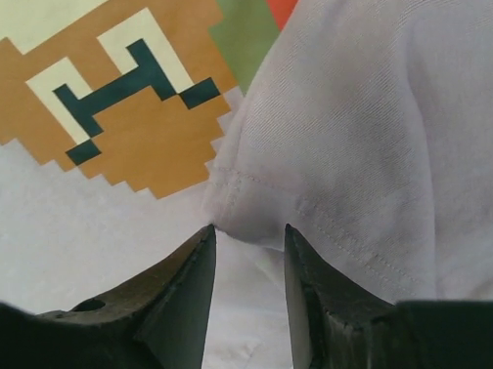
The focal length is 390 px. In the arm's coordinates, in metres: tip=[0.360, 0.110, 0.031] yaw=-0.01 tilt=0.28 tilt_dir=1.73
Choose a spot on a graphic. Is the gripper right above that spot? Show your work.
Graphic: pixel (112, 62)
Spot straight below the gripper: (250, 219)
Error right in the picture ~ -0.046 m
Error up in the picture ~ 0.062 m
Picture right, in the arm's axes = (cos(yaw), sin(yaw)) = (cos(-0.01), sin(-0.01)) = (1.000, -0.010)
Picture up, in the arm's axes = (-sin(yaw), cos(yaw)) = (0.010, 1.000)
Move = error right * picture right + error up * picture up = -0.046 * (1.000, -0.010) + 0.062 * (0.010, 1.000) = (-0.045, 0.062) m
Goal = tip + move = (0.360, 0.110) + (-0.045, 0.062) = (0.315, 0.172) m
Length of the move = sqrt((-0.045)**2 + 0.062**2) = 0.077 m
Lined up (within 0.02 m)? 0.077 >= 0.02, so no
